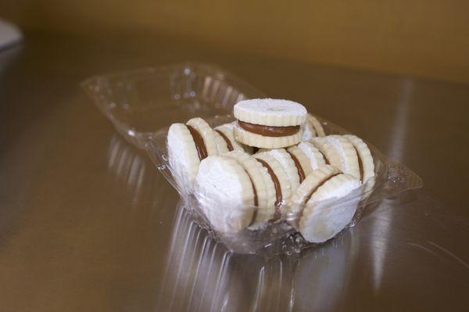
The estimated length of the sandwich cookie @ (225, 193) is 5.1 cm.
Measured from the camera, the dulce de leche filling @ (269, 130) is 60.4 cm away.
The estimated length of the stack of cookie @ (270, 169) is 13.8 cm.
